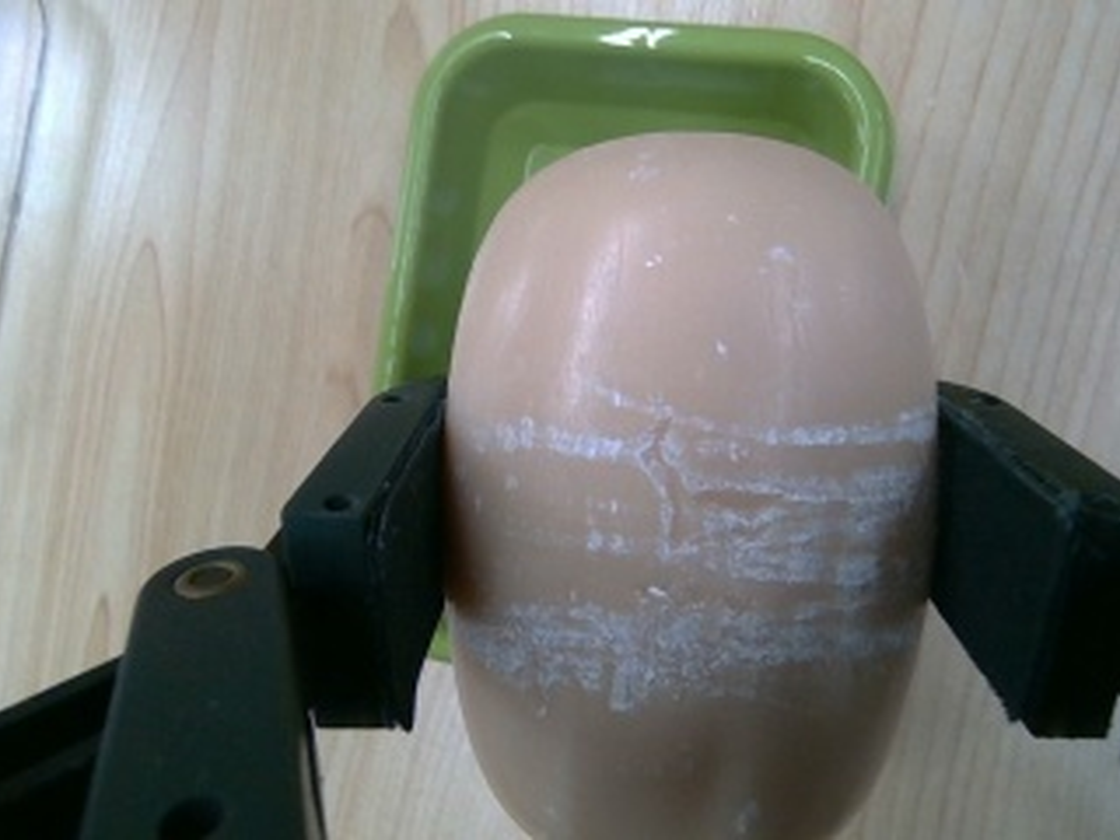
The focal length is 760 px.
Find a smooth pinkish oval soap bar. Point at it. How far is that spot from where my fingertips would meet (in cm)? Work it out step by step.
Where the fingertips would meet: at (670, 433), depth: about 11.2 cm
Smooth pinkish oval soap bar: at (691, 390), depth: about 7.0 cm
Forward = object depth - fingertip depth = 7.0 - 11.2 = -4.2 cm
Right of the fingertips: about -0.2 cm
Down from the fingertips: about -0.5 cm
Straight-line distance = sqrt(forward^2 + right^2 + down^2) = sqrt((-4.2)^2 + (-0.2)^2 + (-0.5)^2) = 4.2 cm
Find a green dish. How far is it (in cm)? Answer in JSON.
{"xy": [544, 85], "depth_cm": 15.0}
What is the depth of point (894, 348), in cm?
7.6
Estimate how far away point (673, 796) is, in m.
0.077
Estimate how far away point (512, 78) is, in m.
0.149
